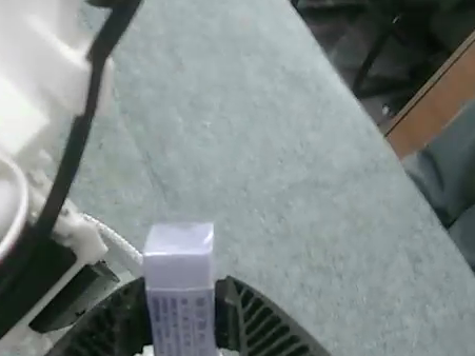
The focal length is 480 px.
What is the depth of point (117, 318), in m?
0.119
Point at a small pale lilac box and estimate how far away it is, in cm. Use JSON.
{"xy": [180, 339], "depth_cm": 13.5}
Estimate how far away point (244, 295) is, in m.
0.130
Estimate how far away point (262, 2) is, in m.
0.611
